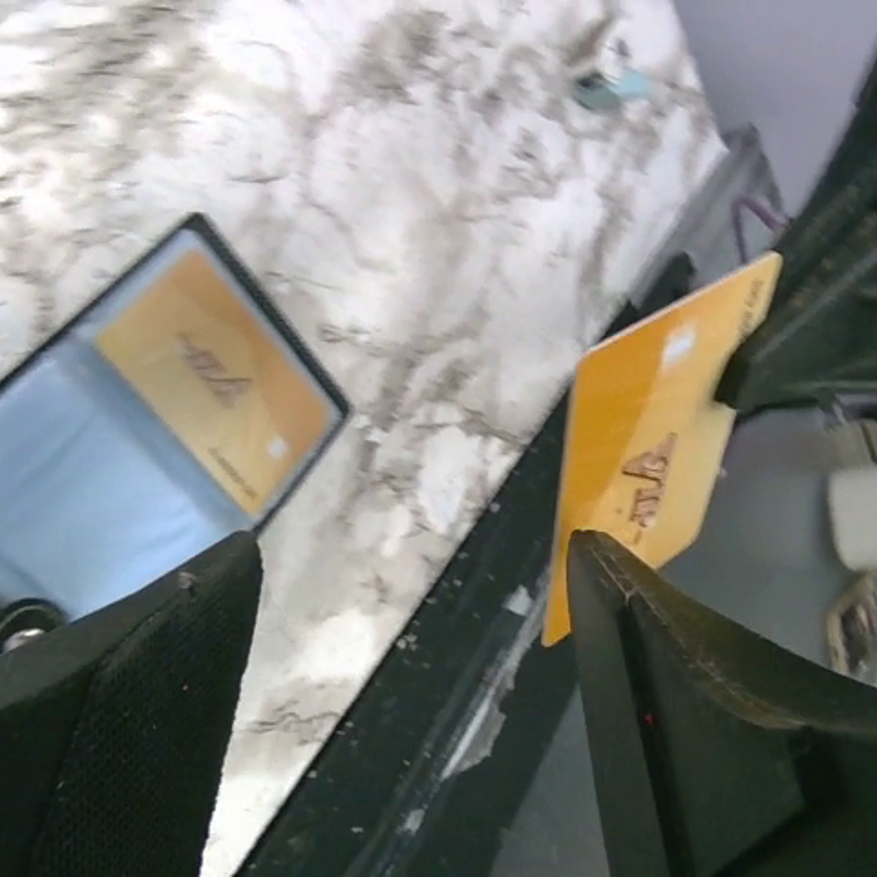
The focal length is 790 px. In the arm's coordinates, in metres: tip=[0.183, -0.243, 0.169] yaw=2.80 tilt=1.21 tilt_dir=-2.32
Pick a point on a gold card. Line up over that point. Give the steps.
Gold card: at (194, 348)
Spot straight below the gripper: (78, 560)
Gap right in the picture ≈ 0.035 m
Gap up in the picture ≈ 0.076 m
Picture right, in the arm's axes = (cos(yaw), sin(yaw)) = (cos(2.80), sin(2.80)) = (-0.942, 0.335)
Picture up, in the arm's axes = (-sin(yaw), cos(yaw)) = (-0.335, -0.942)
Move = gap right * picture right + gap up * picture up = 0.035 * (-0.942, 0.335) + 0.076 * (-0.335, -0.942) = (-0.058, -0.060) m
Goal = tip + move = (0.183, -0.243) + (-0.058, -0.060) = (0.125, -0.303) m
Length of the move = sqrt((-0.058)^2 + (-0.060)^2) = 0.083 m
Lined up to begin with (within 0.02 m)? 0.083 >= 0.02, so no
